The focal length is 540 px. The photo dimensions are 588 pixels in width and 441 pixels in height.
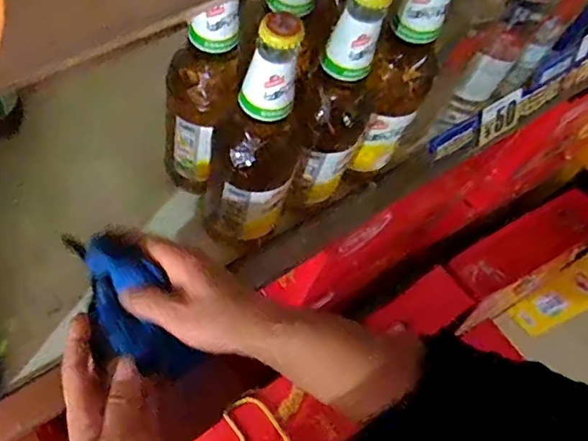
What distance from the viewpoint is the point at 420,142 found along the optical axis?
662 mm

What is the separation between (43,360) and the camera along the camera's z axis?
44.5 centimetres

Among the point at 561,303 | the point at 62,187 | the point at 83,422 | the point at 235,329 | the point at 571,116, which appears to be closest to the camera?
the point at 83,422

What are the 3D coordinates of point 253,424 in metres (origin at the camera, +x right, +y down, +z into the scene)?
(-0.057, 0.275, 0.710)

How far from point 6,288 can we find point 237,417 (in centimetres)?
36.5

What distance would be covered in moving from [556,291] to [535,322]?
111 millimetres

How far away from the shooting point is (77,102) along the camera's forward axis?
510mm

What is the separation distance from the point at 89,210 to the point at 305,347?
0.932 feet

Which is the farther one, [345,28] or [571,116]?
[571,116]

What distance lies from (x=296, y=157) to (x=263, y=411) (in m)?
0.400

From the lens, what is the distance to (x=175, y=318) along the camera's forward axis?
367mm

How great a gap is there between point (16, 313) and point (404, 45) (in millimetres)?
402

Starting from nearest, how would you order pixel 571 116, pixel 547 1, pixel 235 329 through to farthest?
pixel 235 329 → pixel 547 1 → pixel 571 116

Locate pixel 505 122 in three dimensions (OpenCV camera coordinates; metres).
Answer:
(0.236, -0.109, 0.689)

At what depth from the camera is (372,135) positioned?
1.716ft

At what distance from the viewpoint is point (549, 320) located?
4.771ft

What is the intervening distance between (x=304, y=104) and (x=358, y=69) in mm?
50

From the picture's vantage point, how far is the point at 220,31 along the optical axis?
1.324 ft

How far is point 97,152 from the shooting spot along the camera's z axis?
52.8 centimetres

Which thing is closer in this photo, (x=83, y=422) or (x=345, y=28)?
(x=83, y=422)

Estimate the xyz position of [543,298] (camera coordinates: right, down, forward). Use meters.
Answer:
(0.597, 0.198, 1.445)

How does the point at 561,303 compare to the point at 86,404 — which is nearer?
the point at 86,404

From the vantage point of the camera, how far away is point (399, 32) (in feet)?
1.515
